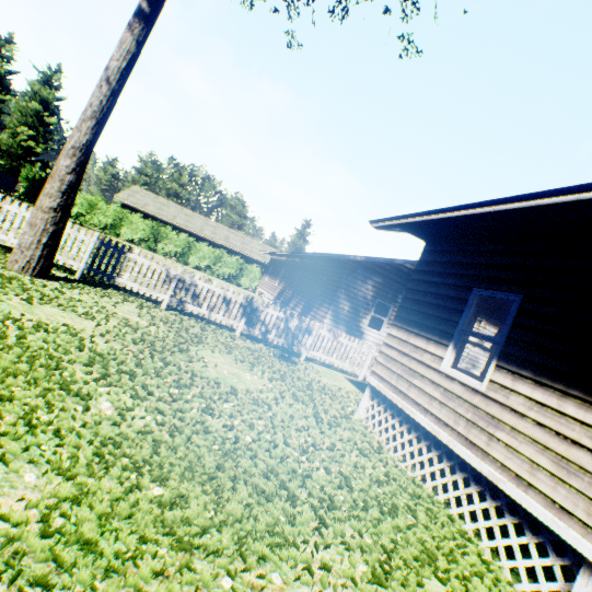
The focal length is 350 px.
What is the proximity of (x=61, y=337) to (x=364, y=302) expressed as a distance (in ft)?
44.1

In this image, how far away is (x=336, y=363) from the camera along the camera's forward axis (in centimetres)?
1282

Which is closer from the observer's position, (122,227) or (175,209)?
(122,227)

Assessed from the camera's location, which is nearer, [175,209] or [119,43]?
[119,43]

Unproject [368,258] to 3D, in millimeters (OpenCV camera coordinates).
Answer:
(3415, -1740, 16269)

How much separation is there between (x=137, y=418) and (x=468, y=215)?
212 inches

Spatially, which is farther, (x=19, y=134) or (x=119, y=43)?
(x=19, y=134)

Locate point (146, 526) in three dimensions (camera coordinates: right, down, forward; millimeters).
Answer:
(-1182, 1831, 2860)

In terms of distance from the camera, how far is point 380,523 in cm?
405

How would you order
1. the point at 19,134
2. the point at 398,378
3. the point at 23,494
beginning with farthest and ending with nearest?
the point at 19,134 → the point at 398,378 → the point at 23,494

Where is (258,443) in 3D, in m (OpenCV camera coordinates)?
(-0.49, 2.00, 4.80)

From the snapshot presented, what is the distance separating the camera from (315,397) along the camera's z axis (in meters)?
8.29

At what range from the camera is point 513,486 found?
4320 millimetres

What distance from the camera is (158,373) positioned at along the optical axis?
587cm

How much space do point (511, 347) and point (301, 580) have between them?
4157 millimetres

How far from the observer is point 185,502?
10.7ft

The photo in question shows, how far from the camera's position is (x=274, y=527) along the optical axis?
3363 mm

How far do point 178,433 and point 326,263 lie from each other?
52.6 feet

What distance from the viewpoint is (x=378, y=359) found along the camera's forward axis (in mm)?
8180

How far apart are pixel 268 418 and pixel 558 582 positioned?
4.15 meters

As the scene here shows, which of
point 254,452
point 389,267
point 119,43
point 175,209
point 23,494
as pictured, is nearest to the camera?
point 23,494

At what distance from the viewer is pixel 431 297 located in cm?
723

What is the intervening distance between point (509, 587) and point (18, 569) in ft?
15.8
